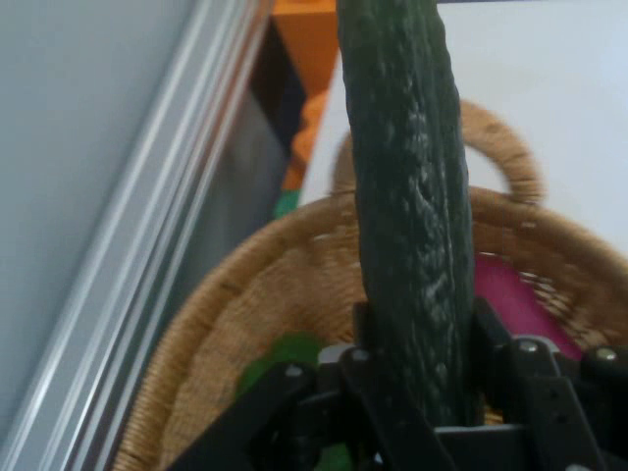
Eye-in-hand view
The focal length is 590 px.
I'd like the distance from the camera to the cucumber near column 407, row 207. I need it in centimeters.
15.1 centimeters
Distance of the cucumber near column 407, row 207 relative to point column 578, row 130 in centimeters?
28.8 centimeters
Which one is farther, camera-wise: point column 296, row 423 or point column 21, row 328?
Point column 21, row 328
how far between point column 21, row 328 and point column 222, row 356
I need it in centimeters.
17.0 centimeters
